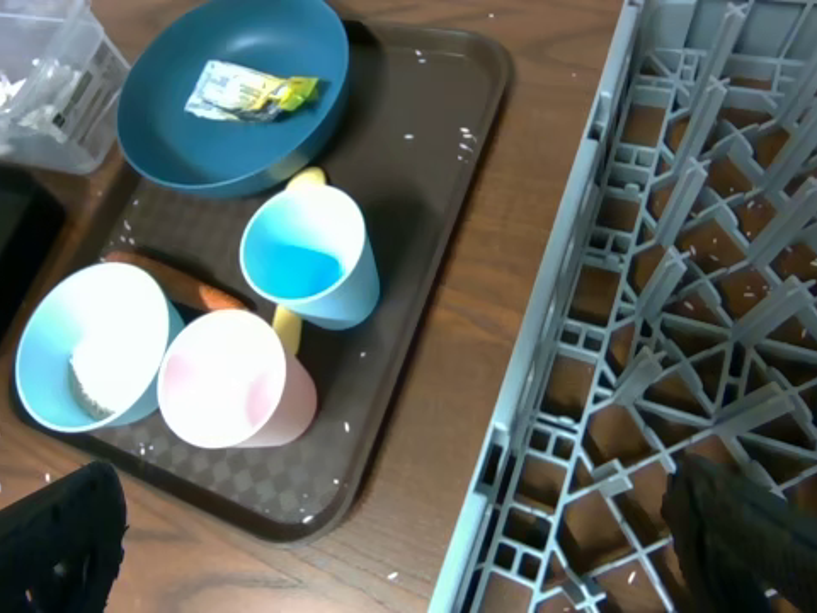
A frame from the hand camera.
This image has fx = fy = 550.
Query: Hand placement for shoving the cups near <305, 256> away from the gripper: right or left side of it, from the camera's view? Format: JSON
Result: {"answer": "right"}
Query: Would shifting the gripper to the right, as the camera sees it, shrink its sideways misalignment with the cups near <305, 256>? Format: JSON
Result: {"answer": "no"}
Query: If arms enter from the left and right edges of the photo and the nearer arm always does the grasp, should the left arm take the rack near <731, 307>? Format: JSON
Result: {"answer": "no"}
